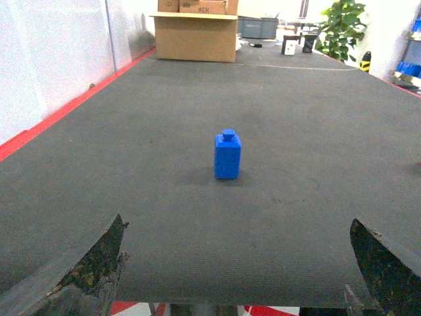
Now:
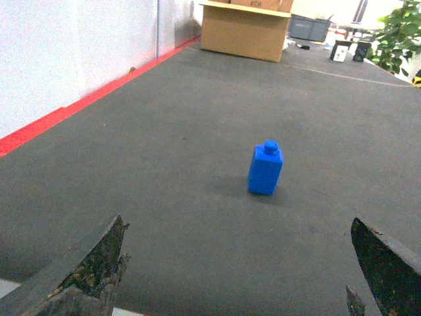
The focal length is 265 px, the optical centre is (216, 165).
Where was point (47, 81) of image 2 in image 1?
[6, 106]
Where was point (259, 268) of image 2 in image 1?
[231, 240]
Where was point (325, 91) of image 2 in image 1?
[279, 82]
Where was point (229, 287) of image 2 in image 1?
[207, 259]
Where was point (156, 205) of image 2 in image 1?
[132, 202]
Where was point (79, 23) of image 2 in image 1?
[30, 46]
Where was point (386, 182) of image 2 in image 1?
[337, 152]
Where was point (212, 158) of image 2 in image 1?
[179, 155]
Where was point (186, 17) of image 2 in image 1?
[139, 30]
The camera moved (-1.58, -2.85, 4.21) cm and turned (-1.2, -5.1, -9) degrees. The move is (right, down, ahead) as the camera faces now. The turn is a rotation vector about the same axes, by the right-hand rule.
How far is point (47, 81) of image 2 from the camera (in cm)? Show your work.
In image 1: (6, 106)
Lens distortion: small
Without the rotation = (6, 106) rotated by (1.2, 5.1, 9) degrees = (52, 75)
Parallax in y = 75 - 81 = -6 px, too small to triangulate
Estimated depth ≈ 61.7 cm
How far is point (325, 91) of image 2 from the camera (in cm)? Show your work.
In image 1: (279, 82)
Lens distortion: small
Without the rotation = (279, 82) rotated by (1.2, 5.1, 9) degrees = (318, 87)
Parallax in x = 318 - 325 = -7 px, too small to triangulate
Estimated depth ≈ 112.3 cm
